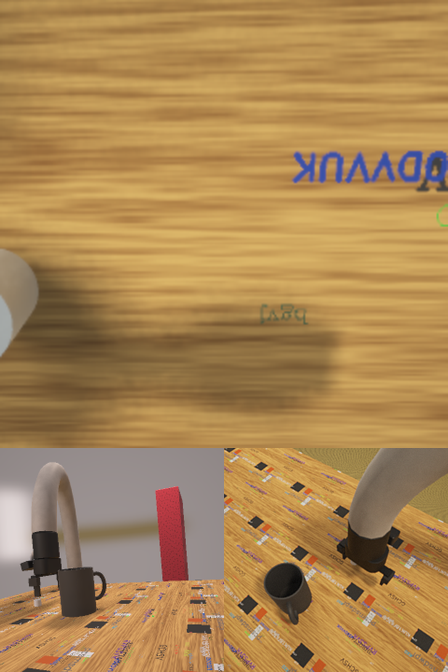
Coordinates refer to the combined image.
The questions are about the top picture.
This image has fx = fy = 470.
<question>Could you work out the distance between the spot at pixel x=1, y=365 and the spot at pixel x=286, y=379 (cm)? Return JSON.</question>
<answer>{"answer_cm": 6.7}</answer>
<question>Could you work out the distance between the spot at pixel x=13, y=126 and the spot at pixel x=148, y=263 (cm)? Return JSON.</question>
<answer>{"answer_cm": 4.1}</answer>
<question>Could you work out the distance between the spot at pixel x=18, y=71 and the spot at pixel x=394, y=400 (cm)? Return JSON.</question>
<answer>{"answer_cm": 11.2}</answer>
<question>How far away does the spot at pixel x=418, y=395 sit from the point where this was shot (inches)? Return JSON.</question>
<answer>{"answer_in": 4.6}</answer>
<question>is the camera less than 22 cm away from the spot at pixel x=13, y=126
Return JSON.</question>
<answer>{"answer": true}</answer>
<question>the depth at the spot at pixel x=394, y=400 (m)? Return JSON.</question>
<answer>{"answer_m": 0.117}</answer>
